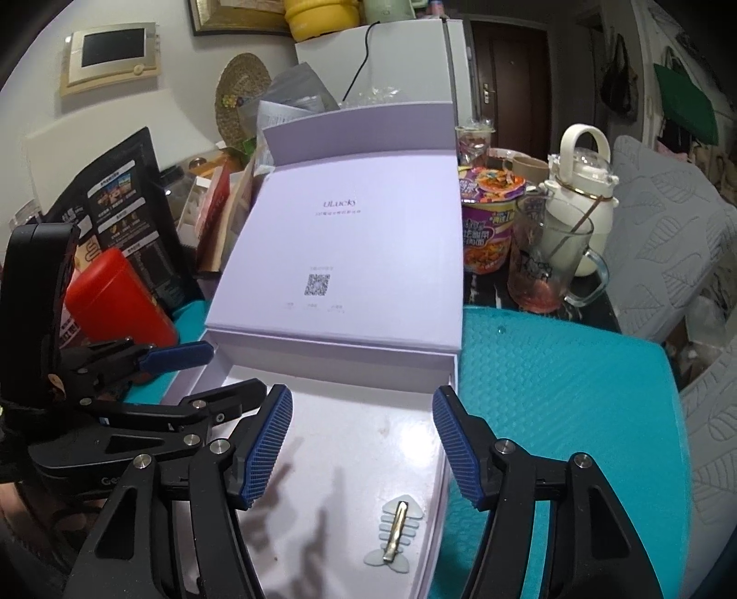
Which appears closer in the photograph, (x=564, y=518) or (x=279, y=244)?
(x=564, y=518)

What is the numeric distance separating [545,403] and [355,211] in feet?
0.764

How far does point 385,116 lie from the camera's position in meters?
0.245

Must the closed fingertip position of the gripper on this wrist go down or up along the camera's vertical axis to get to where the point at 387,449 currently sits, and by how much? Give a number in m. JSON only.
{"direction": "down", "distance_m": 0.063}

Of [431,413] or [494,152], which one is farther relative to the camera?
[494,152]

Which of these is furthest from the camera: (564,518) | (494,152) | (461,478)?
(494,152)

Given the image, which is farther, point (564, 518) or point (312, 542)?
point (312, 542)

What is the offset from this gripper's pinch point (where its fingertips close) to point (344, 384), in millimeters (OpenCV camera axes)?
(-17, 23, 106)

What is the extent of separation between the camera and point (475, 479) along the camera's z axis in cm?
6.6

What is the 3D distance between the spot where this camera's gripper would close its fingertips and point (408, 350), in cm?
6.6

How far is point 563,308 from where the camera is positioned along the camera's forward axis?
0.268 m

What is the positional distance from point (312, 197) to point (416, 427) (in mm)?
234

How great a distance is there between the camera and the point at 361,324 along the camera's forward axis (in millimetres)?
199

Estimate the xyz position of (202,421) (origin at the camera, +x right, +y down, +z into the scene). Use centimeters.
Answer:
(-7.2, 4.8, 10.7)

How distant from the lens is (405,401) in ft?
0.712

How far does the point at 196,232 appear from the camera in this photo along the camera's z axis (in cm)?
30.0

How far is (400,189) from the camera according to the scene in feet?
0.802

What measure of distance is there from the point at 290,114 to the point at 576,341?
458mm

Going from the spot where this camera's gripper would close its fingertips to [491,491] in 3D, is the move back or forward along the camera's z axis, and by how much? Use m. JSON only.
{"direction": "back", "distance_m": 0.069}

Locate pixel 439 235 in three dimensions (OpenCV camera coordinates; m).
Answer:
(0.061, -0.062, 0.213)

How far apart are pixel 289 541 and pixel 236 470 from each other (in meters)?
0.142

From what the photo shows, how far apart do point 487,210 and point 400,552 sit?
310mm

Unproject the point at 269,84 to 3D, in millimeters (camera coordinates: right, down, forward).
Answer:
(-219, -540, 475)

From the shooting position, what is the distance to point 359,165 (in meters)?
0.275

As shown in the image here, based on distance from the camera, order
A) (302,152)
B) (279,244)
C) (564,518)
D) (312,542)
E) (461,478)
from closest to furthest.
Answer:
(564,518), (461,478), (312,542), (279,244), (302,152)

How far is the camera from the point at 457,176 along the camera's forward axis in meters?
0.237

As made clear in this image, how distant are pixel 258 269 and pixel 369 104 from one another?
433mm
